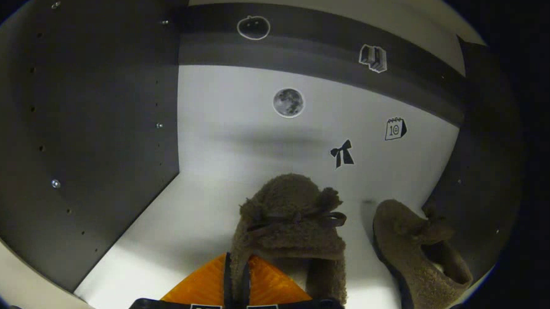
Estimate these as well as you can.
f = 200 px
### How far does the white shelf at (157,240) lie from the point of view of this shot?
about 6.2 inches

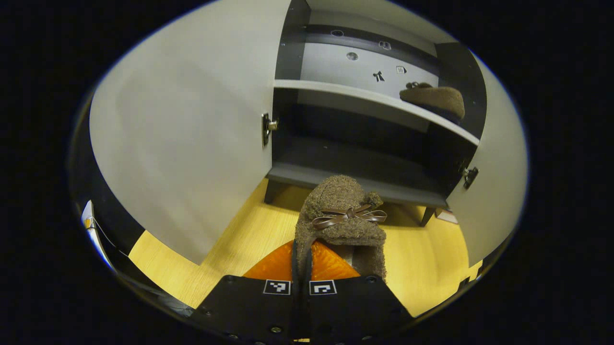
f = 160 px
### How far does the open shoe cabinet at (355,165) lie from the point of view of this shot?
about 14.2 inches

